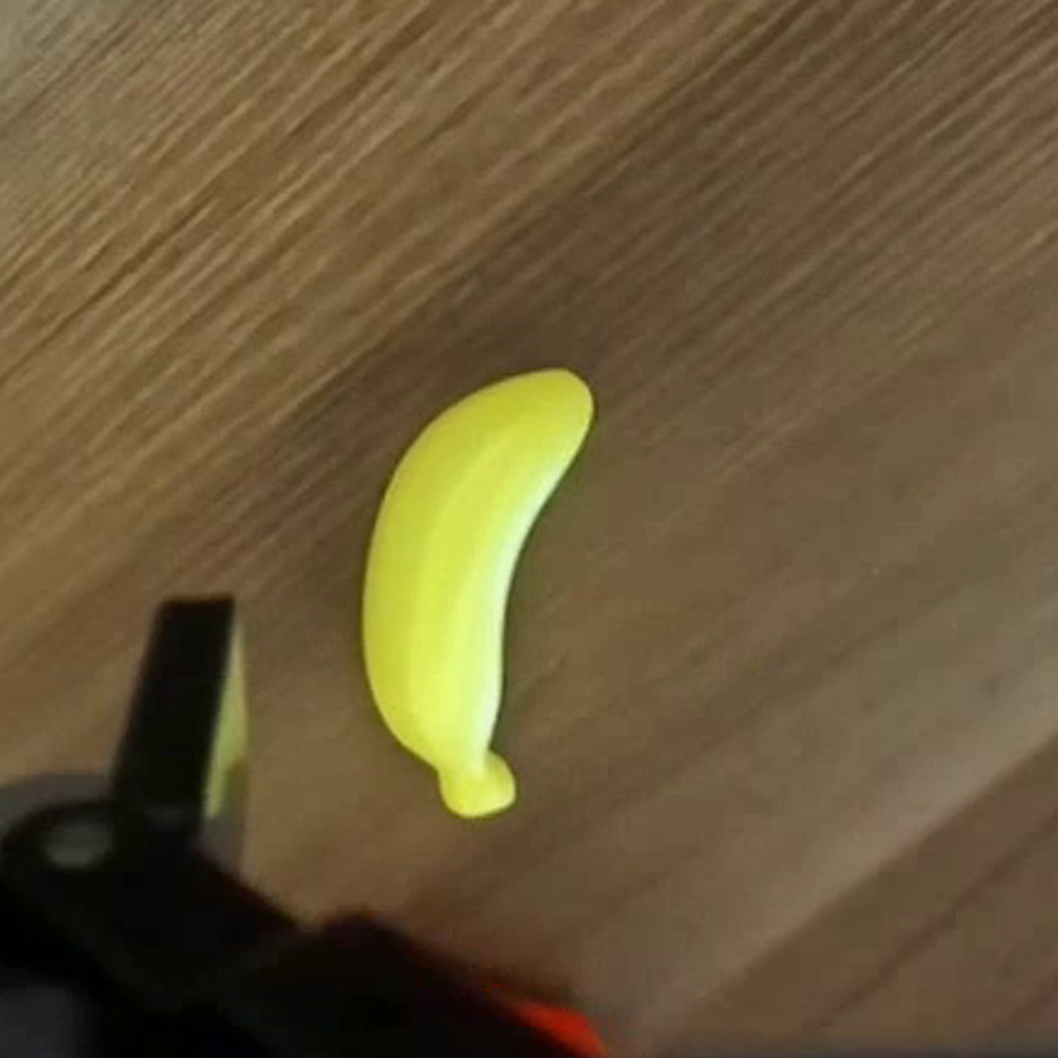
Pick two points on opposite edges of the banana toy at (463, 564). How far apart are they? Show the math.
True span ≈ 8.2 cm
Opposite edges: (423, 760), (501, 380)
Span in pixels = √((501 - 423)² + (760 - 380)²) = 388 px
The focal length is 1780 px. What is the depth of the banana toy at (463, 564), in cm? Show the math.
Distance from the camera = focal length · true span / span in pixels = 1780 · 8.2 / 388 = 37.6 cm
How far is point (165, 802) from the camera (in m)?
0.12
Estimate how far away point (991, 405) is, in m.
0.39
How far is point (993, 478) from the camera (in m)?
0.40
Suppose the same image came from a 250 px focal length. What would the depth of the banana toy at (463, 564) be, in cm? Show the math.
Distance from the camera = focal length · true span / span in pixels = 250 · 8.2 / 388 = 5.3 cm
